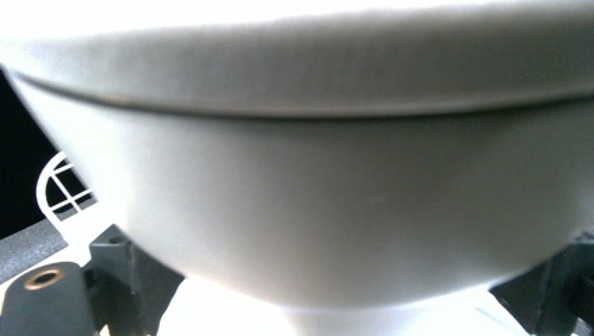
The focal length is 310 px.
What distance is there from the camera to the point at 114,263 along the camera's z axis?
0.071 m

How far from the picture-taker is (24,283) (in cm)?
6.5

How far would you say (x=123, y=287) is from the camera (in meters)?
0.072

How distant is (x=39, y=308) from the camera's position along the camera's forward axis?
5.9cm

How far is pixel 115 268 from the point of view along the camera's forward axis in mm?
71
